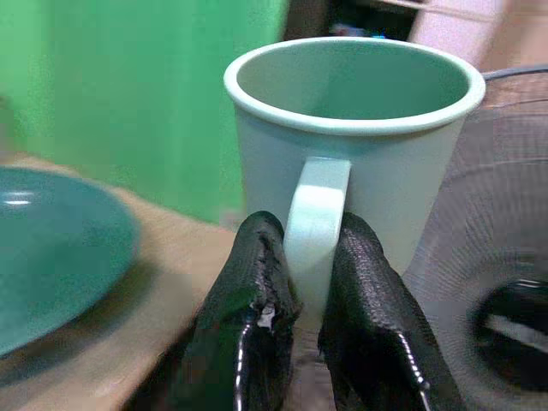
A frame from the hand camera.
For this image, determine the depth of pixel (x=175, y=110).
33.2 cm
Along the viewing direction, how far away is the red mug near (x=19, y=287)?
Not in view
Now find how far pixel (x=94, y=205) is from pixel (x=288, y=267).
28.9 cm
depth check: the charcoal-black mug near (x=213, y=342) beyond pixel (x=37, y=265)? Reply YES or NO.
Not found
